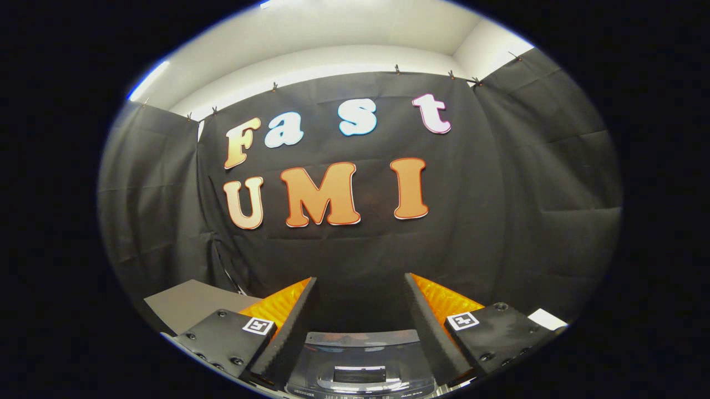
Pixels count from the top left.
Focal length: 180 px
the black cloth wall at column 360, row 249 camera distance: 83.9 centimetres
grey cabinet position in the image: Not in frame
